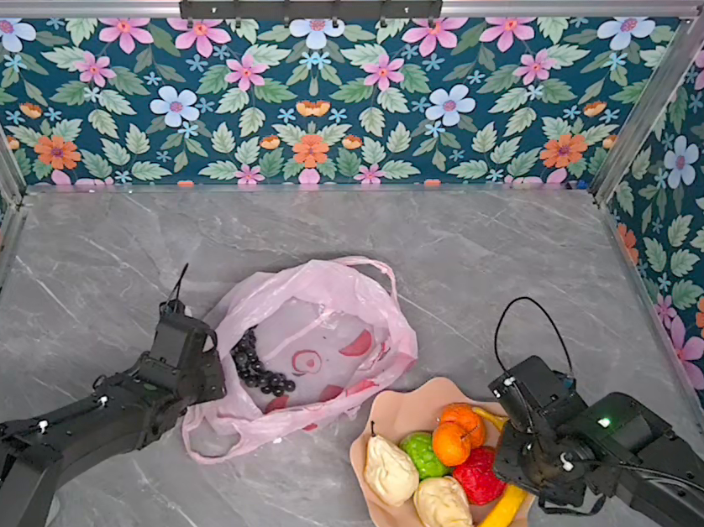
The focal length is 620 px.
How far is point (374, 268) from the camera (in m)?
0.985
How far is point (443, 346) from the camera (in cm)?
101.3
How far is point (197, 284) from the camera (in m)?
1.085
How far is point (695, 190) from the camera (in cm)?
101.1
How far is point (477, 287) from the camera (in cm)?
108.8
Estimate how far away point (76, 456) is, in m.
0.546
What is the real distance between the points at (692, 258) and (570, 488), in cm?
53.4
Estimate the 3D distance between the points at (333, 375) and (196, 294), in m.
0.278
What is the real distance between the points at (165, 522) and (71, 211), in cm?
62.4
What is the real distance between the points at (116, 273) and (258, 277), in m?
0.292
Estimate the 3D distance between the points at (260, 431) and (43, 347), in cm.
41.0
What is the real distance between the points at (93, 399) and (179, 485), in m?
0.327
